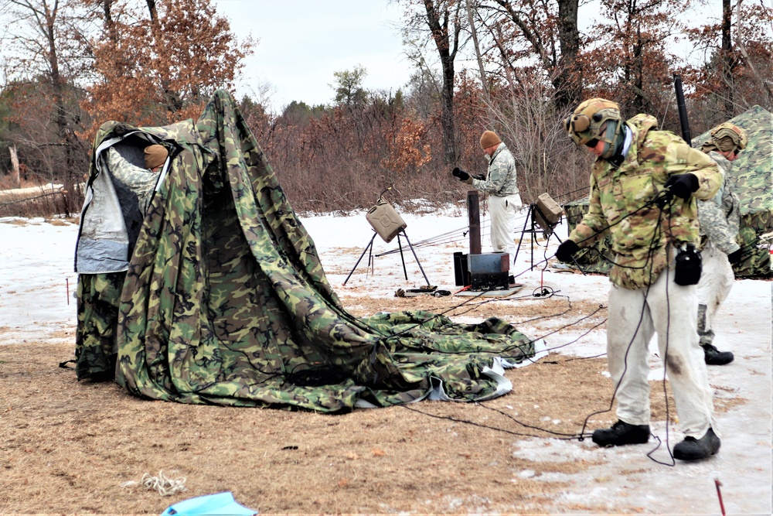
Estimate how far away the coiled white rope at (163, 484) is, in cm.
391.0
